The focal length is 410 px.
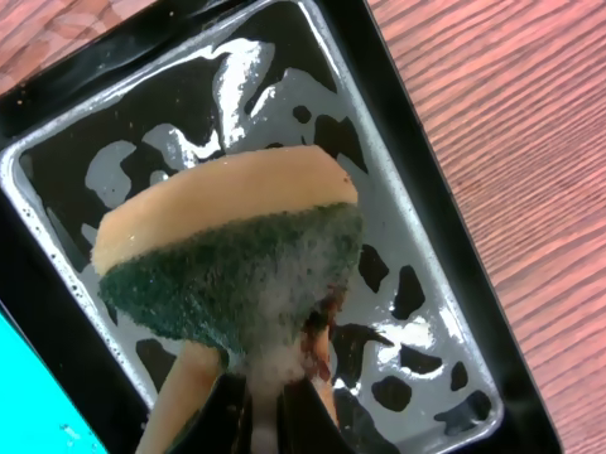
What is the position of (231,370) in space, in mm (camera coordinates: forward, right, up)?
(80, -14, -28)

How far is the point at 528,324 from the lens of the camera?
22.8 cm

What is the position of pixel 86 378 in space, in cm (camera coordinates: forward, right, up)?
(20.1, -11.2, -7.9)

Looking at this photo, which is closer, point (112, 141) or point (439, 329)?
point (112, 141)

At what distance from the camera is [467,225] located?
8.41 inches

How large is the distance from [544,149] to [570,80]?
3.3 centimetres

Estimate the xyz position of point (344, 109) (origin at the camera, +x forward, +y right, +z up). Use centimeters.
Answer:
(19.4, 1.9, 5.5)

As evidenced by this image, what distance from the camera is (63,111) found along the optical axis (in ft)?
0.594

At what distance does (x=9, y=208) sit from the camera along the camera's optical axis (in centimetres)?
18.7

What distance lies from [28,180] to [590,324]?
0.298 metres

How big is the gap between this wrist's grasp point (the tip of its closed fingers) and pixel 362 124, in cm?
13.6

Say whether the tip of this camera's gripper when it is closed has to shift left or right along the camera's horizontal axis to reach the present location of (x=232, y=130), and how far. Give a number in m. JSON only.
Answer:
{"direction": "left", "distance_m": 0.024}

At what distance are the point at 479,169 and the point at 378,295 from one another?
79 mm

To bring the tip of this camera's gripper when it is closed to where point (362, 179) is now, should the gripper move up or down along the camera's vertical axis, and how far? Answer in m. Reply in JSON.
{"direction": "up", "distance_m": 0.057}

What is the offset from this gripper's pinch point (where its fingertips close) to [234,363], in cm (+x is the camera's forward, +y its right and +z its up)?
(-0.8, -0.5, 0.5)

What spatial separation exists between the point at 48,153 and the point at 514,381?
0.865 ft

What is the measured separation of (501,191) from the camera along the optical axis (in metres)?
0.212

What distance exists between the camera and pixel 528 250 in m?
0.219

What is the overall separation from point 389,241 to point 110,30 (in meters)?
0.165

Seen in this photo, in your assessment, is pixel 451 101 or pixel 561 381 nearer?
pixel 451 101

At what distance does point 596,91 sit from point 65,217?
0.262 metres

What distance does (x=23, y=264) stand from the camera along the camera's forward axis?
0.188 metres

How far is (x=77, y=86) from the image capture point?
180 mm

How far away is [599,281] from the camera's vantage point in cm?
22.6

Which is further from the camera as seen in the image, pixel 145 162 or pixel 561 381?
pixel 561 381
